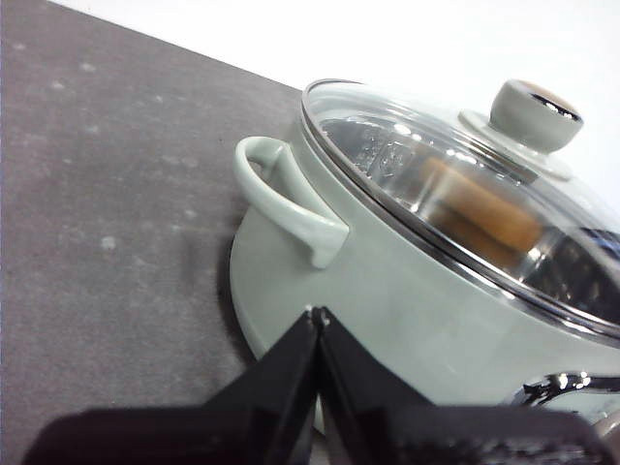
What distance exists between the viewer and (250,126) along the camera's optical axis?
549 mm

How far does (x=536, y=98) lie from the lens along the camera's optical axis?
0.23m

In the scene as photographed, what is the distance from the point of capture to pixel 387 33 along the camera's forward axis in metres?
0.76

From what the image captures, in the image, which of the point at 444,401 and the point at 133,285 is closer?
the point at 444,401

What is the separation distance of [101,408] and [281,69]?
2.136ft

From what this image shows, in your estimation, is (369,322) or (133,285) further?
(133,285)

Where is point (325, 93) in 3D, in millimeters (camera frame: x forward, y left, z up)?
(278, -5, 88)

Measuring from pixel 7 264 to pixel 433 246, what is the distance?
0.23 metres

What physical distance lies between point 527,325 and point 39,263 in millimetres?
258

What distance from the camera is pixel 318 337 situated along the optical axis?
110 millimetres

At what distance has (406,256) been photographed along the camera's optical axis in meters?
0.17

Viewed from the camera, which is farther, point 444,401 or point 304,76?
point 304,76

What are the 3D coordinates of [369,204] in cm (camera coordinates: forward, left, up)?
(18.1, -2.2, 1.2)

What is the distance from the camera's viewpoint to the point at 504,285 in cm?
16.5

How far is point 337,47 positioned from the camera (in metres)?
0.75

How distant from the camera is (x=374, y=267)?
0.18m

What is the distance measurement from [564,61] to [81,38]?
840 millimetres
